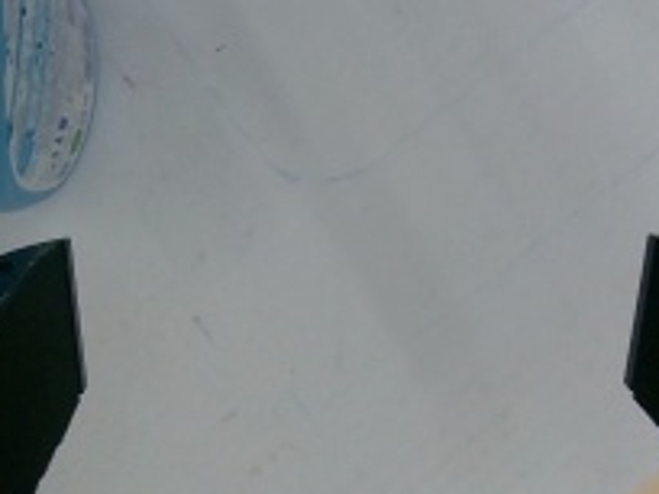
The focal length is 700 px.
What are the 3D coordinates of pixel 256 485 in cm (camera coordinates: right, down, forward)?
(-3.3, 10.5, 31.1)

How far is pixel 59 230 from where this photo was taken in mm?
284

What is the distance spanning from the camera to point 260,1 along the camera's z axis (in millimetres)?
285

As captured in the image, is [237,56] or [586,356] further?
[586,356]

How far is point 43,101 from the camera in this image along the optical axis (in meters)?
0.212

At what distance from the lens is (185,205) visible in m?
0.291

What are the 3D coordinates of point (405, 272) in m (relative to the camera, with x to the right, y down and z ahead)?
(0.032, 0.011, 0.308)

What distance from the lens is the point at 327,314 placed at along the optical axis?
306 millimetres

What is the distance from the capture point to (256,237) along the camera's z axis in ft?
0.975

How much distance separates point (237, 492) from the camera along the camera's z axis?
12.20 inches

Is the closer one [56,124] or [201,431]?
[56,124]

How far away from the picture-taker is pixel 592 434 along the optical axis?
33.0 cm

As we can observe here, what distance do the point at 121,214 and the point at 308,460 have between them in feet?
0.443

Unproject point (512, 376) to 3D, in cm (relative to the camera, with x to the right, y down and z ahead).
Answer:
(8.1, 5.7, 32.1)

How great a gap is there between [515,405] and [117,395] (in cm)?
17.6

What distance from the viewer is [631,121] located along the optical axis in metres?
0.314

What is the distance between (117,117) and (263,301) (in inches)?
3.86

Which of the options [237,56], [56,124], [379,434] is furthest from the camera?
[379,434]

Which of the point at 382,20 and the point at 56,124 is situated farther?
the point at 382,20

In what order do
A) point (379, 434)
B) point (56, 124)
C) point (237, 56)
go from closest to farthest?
1. point (56, 124)
2. point (237, 56)
3. point (379, 434)

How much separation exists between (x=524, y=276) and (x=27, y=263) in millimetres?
260

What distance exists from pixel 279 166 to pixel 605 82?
14.6 centimetres
